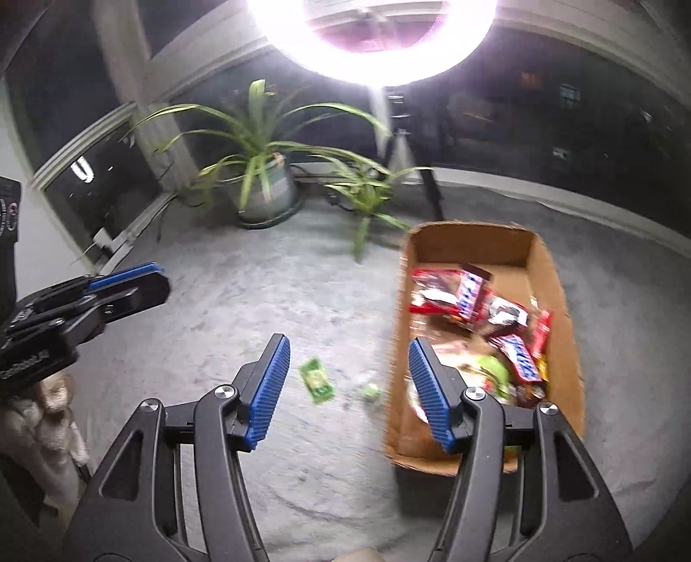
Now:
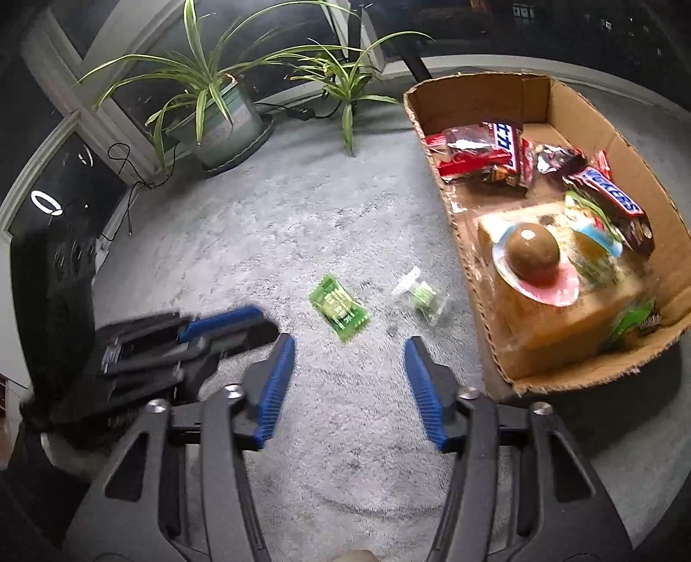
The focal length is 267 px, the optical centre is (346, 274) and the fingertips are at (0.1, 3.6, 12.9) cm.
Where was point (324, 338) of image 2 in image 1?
[303, 397]
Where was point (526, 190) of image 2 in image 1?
[472, 333]
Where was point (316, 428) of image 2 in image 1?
[283, 450]
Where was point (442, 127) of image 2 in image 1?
[433, 259]
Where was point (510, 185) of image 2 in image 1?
[460, 327]
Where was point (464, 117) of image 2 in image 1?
[453, 254]
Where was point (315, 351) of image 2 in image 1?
[294, 404]
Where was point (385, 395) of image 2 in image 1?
[331, 442]
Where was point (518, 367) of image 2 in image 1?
[414, 450]
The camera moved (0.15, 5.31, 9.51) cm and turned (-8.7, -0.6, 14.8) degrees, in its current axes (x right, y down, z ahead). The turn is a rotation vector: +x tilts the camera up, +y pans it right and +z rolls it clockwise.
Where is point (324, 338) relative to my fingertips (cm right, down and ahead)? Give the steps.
Match in image 1: (303, 397)
Lens distortion: too large to triangulate
Depth by eye ≈ 18.4 cm
Right of the camera = (x - centre x) * depth / focal length = (324 - 346) * 18.4 / 267 = -1.5 cm
Down from the camera = (y - centre y) * depth / focal length = (338 - 274) * 18.4 / 267 = 4.4 cm
From the fingertips = (right, down, depth) - fingertips = (-1.5, 4.4, 18.4) - (0.1, 3.6, 12.9) = (-1.6, 0.8, 5.5) cm
Is that point where the fingertips would close? no
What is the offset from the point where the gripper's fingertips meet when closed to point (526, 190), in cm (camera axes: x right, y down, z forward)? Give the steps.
Match in image 1: (472, 333)
Lens distortion: too large to triangulate
Depth by eye ≈ 17.1 cm
Right of the camera ≈ 14.5 cm
Down from the camera ≈ -6.8 cm
From the fingertips = (right, down, depth) - fingertips = (14.5, -6.8, 17.1) - (0.1, 3.6, 12.9) = (14.4, -10.4, 4.2) cm
Is that point where the fingertips would close? no
